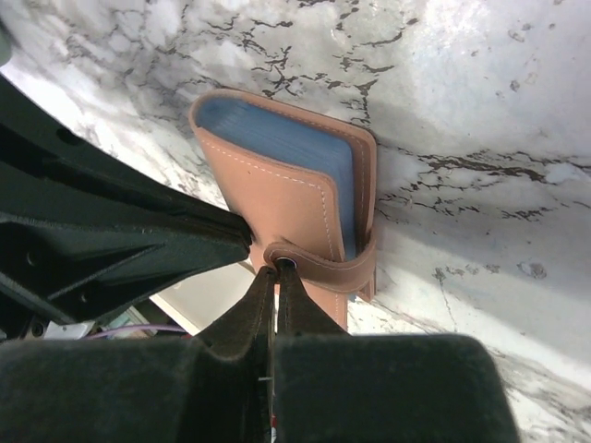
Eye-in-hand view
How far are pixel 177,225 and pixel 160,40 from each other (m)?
0.080 meters
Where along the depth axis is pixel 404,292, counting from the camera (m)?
0.166 meters
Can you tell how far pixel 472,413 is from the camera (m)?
0.029 meters
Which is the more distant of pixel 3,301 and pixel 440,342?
pixel 3,301
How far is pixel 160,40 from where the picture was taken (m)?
0.152 meters
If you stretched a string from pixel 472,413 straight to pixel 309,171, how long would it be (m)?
0.087 meters
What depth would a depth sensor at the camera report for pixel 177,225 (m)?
0.142 meters
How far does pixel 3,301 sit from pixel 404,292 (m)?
0.169 meters
